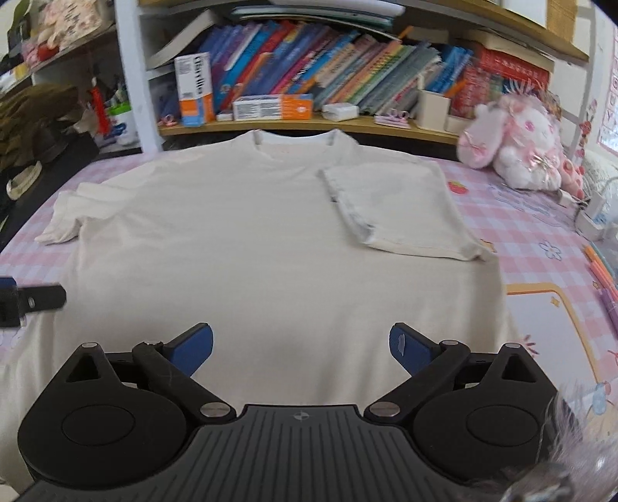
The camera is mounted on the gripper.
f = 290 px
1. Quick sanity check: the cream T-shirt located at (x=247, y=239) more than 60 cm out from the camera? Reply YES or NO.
NO
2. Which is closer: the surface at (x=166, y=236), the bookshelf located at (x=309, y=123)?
surface at (x=166, y=236)
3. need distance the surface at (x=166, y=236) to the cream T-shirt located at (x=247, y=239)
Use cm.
9.7
